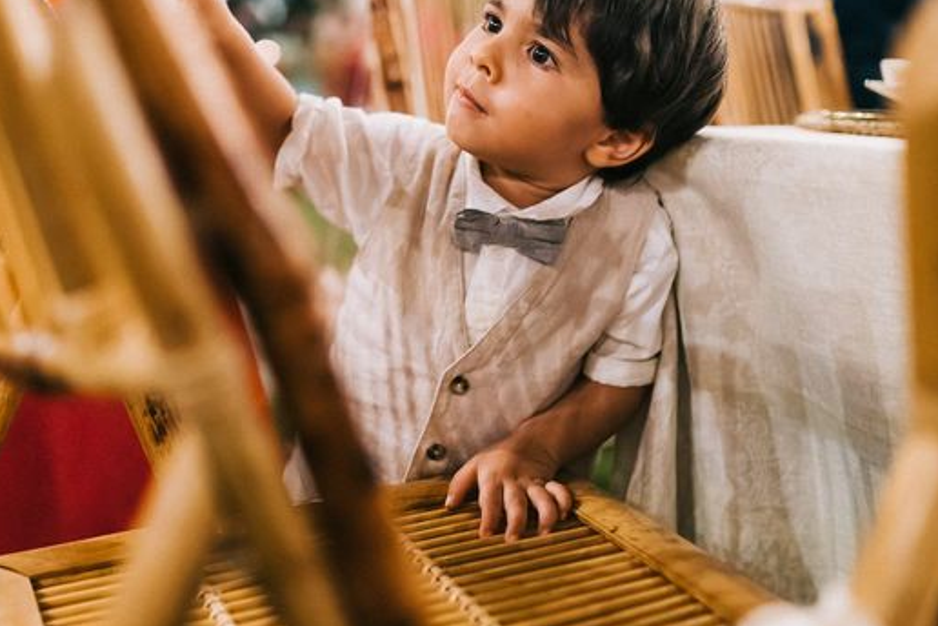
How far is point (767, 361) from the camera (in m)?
0.80
